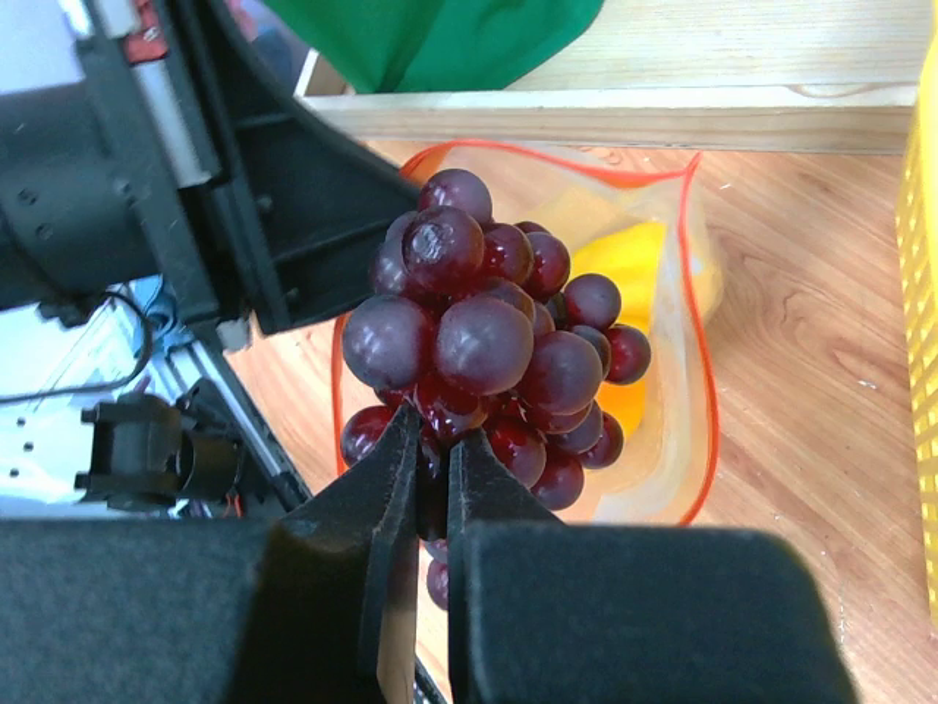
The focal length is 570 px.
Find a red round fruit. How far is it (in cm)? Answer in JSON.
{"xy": [630, 343], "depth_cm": 16.5}
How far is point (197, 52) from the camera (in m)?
0.141
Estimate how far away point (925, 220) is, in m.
0.253
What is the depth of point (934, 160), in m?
0.244
